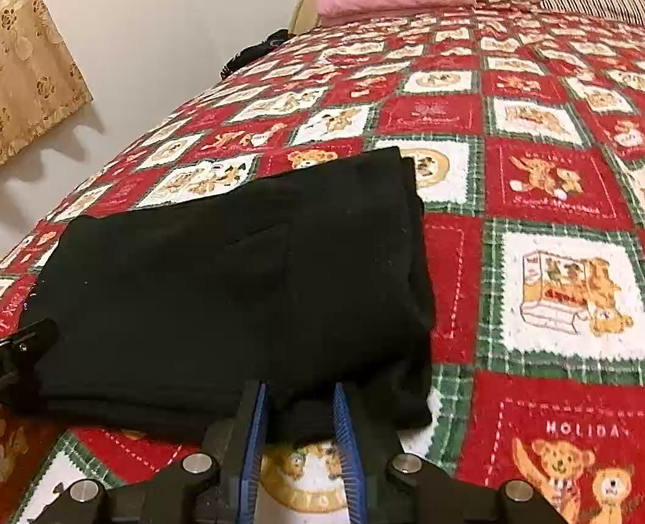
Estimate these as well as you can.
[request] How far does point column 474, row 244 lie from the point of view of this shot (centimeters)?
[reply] about 18.4 centimeters
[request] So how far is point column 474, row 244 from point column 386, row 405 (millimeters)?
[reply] about 107 millimeters
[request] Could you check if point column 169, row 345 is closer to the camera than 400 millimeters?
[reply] yes
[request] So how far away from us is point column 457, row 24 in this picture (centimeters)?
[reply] about 72.1 centimeters
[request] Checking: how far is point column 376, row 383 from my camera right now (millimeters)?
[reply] about 117 millimeters
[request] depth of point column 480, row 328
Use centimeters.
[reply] about 14.6 centimeters
